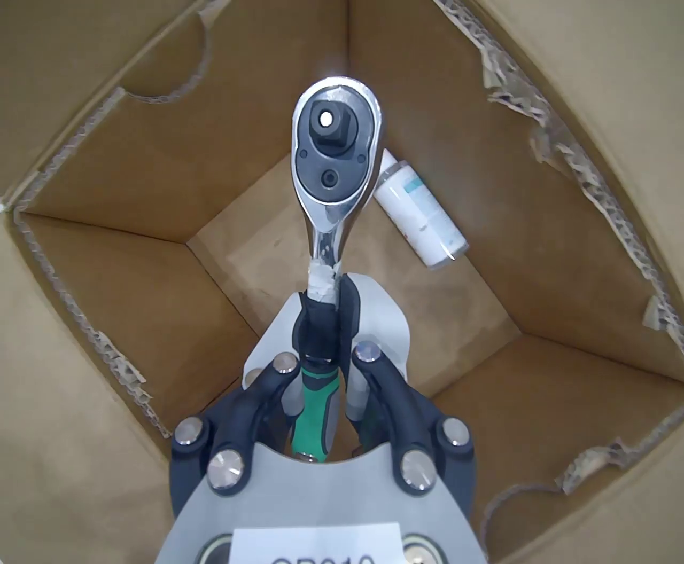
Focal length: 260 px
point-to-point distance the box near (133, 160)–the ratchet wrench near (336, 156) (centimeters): 13.7
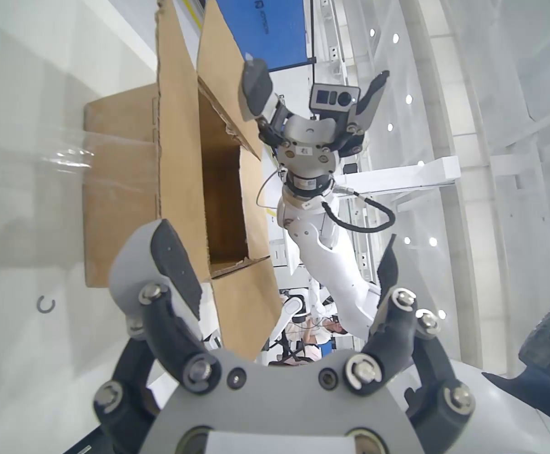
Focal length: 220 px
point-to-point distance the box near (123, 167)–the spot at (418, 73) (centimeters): 643.2
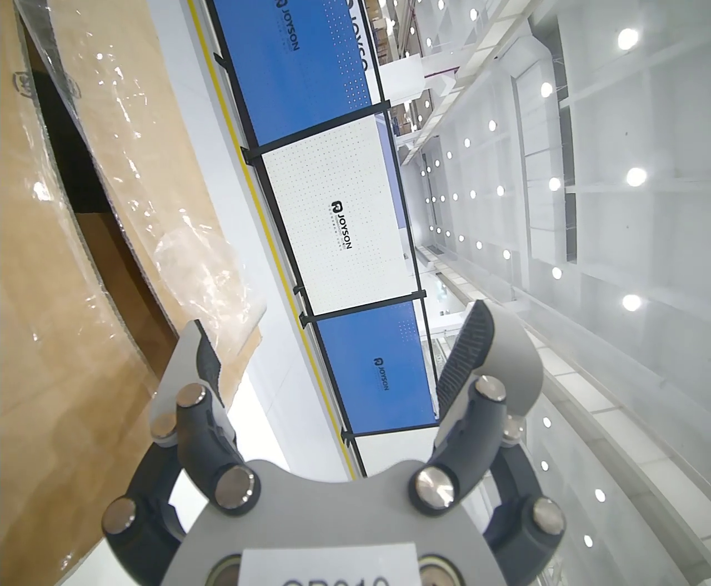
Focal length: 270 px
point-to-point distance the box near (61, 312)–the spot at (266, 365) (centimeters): 175.3
